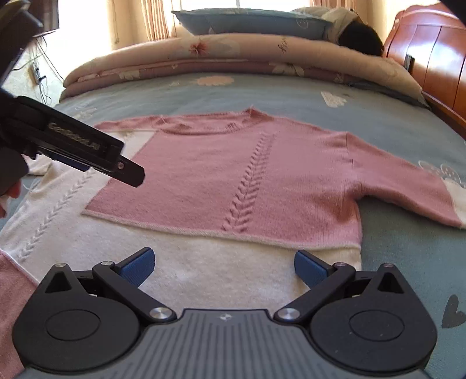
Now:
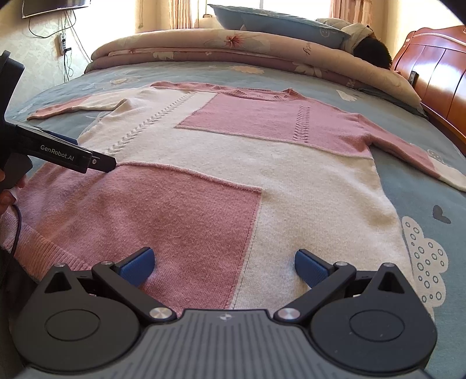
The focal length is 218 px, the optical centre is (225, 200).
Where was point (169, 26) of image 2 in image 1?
[146, 38]
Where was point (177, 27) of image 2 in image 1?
[153, 37]
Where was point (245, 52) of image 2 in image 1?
[213, 58]
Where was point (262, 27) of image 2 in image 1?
[231, 27]
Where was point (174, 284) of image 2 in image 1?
out of view
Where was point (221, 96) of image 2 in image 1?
[158, 138]
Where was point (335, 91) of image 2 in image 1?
[318, 94]
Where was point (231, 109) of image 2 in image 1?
[159, 163]
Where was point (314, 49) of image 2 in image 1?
[291, 45]
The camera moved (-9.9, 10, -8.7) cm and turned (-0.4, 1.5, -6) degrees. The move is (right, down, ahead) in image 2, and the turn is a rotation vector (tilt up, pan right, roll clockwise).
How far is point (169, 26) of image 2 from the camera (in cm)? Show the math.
In image 1: (146, 38)
Lens distortion: too large to triangulate
Estimated depth ≈ 203.7 cm
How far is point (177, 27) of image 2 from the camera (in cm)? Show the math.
In image 1: (153, 37)
Lens distortion: too large to triangulate
Estimated depth ≈ 199.7 cm
